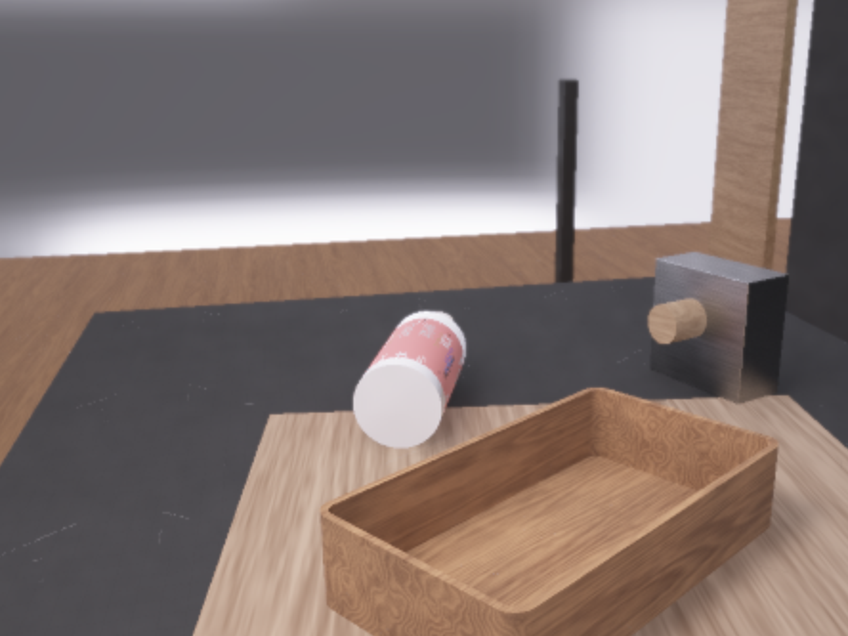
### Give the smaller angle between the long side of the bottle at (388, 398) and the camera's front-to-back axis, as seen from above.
Roughly 10 degrees.

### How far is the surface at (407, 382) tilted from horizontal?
Roughly 90 degrees.

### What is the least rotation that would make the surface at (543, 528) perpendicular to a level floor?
Roughly 90 degrees.

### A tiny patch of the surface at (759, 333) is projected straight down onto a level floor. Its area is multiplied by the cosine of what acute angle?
Roughly 90 degrees.

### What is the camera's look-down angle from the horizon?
Roughly 16 degrees.

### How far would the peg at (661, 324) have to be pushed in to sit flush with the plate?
Roughly 3.5 centimetres.

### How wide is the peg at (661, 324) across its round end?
Roughly 3.3 centimetres.

